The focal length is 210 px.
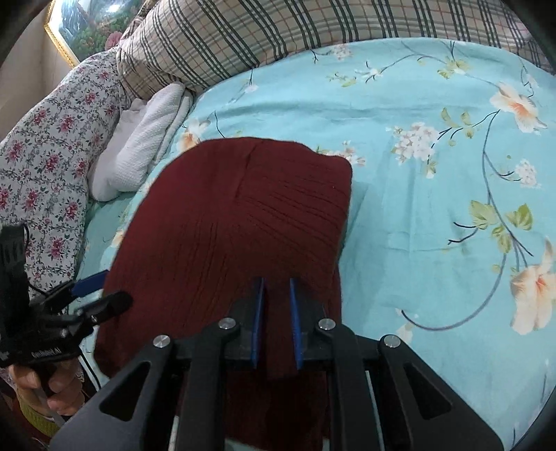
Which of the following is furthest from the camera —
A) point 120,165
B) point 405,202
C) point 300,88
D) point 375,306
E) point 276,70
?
point 120,165

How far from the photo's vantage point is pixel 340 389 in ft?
0.154

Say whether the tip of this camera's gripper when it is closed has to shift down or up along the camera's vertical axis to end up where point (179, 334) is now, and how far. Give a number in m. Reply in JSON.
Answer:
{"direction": "down", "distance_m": 0.033}

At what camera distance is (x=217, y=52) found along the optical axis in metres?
0.354

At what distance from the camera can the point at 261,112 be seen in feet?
1.017

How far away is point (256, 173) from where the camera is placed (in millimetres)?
174

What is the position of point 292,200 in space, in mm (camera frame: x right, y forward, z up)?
(12, 148, 20)

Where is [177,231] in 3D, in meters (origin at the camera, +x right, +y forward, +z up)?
(-0.078, 0.159, -0.002)

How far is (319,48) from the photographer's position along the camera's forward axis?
0.295 m

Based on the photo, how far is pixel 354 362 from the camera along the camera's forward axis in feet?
0.187

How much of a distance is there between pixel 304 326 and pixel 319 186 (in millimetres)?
103

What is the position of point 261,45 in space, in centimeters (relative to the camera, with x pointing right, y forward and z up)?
(-2.9, 33.6, 39.6)

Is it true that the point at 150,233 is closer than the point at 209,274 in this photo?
No

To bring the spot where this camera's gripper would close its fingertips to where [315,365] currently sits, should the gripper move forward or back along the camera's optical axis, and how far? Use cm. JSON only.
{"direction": "back", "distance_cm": 6.6}

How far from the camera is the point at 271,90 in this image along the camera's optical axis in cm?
32.9

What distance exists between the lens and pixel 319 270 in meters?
0.122

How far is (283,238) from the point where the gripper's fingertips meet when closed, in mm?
31

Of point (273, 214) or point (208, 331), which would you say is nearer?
point (208, 331)

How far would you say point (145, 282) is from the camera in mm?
146

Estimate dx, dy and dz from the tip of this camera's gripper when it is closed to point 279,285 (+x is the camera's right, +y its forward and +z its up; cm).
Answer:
(0.2, -1.0, 0.4)

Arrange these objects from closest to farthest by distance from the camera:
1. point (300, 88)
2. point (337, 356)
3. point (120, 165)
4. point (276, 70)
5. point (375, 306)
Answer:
point (337, 356)
point (375, 306)
point (300, 88)
point (276, 70)
point (120, 165)

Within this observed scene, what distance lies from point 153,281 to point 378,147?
25.0 cm

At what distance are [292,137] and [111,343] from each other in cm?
30.5

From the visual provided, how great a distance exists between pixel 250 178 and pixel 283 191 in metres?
0.034

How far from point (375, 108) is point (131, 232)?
318 mm

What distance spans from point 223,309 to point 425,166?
21.9 cm

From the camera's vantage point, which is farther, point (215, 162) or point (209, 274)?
point (215, 162)
